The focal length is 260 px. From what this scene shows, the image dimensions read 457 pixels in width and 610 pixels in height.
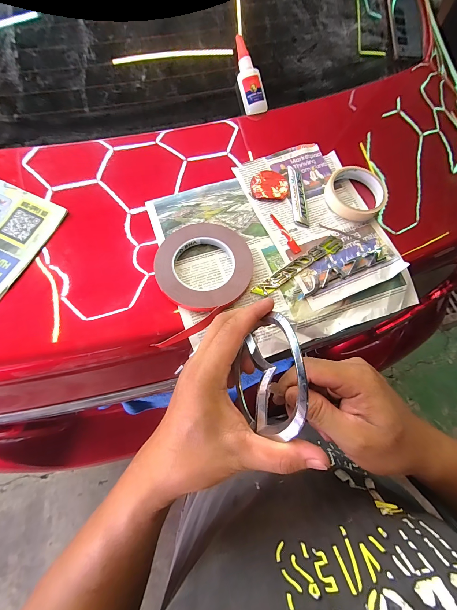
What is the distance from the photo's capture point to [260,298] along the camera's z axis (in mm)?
336

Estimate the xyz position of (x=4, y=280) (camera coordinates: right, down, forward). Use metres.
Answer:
(-0.290, -0.031, 0.336)

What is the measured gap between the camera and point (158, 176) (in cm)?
40.1

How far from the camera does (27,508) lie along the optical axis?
1151mm

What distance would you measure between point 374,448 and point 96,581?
242 millimetres

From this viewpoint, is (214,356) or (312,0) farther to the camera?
(312,0)

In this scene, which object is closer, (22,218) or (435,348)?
(22,218)

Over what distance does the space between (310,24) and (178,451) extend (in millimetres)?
711

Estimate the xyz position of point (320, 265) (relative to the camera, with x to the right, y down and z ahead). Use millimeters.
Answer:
(126, -54, 357)

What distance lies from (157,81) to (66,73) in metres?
0.142

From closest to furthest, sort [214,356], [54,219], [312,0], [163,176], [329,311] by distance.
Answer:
[214,356]
[329,311]
[54,219]
[163,176]
[312,0]

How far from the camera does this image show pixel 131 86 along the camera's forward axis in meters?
0.427

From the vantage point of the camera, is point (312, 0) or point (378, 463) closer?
point (378, 463)

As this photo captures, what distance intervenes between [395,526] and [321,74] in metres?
0.671

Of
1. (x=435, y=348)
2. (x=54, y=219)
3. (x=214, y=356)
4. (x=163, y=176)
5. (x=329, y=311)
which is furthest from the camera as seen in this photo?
(x=435, y=348)

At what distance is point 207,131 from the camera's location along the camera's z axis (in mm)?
437

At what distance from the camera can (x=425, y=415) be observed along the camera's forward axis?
136.0 centimetres

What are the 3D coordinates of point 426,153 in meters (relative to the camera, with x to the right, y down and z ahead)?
(0.904, -0.693, 1.191)

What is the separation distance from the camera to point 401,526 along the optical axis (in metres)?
0.211

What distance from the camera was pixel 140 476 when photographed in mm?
204

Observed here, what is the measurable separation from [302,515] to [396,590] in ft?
0.293

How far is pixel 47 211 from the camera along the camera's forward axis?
1.218 feet

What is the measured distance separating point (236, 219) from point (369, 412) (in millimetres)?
293
